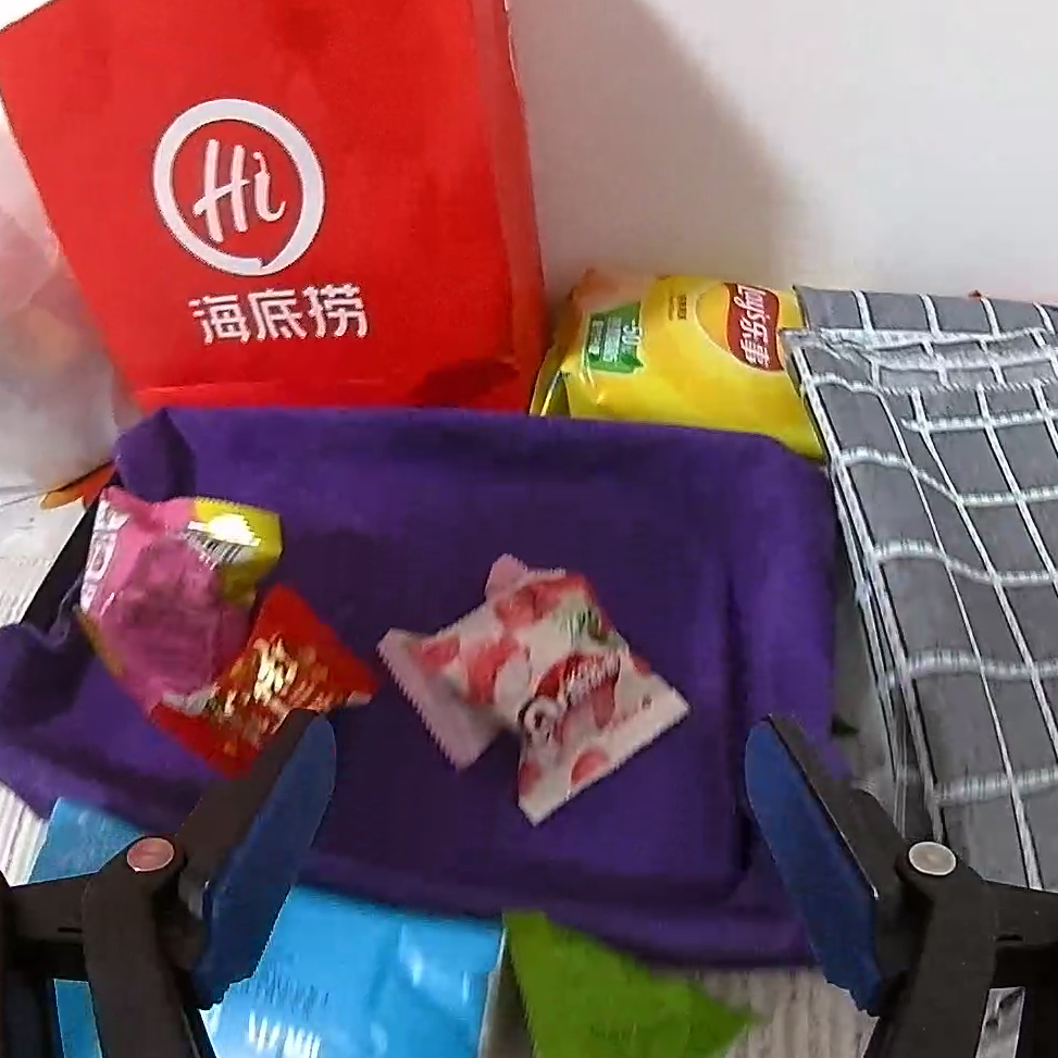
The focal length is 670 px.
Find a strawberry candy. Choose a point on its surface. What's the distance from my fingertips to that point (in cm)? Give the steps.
Where the fingertips would meet: pixel (546, 730), depth ≈ 12.9 cm
Strawberry candy: pixel (537, 680), depth ≈ 21.4 cm
Ahead = object depth − fingertip depth = 21.4 − 12.9 = 8.5 cm
Right of the fingertips ≈ -0.2 cm
Down from the fingertips ≈ 0.7 cm
Distance = √(ahead² + right² + down²) = √(8.5² + (-0.2)² + 0.7²) = 8.5 cm
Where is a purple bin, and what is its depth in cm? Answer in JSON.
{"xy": [550, 502], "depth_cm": 29.9}
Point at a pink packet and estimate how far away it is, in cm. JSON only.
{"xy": [170, 604], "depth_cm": 22.2}
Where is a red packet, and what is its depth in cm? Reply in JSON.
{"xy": [268, 680], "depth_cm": 22.0}
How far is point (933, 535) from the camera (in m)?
0.22
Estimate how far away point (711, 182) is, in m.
0.32
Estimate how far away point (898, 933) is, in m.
0.06
